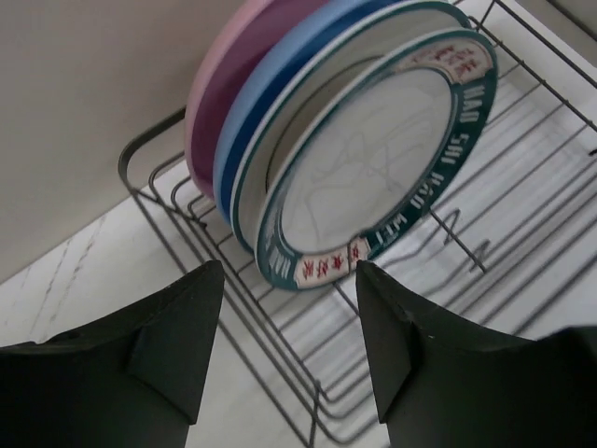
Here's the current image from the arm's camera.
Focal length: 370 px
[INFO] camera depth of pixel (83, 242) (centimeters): 33.4
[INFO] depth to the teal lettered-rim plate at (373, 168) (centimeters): 25.5
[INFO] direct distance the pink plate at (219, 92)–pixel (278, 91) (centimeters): 3.4
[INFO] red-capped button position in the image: no red-capped button in view
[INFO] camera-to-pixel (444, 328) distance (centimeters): 7.8
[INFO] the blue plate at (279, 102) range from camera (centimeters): 16.3
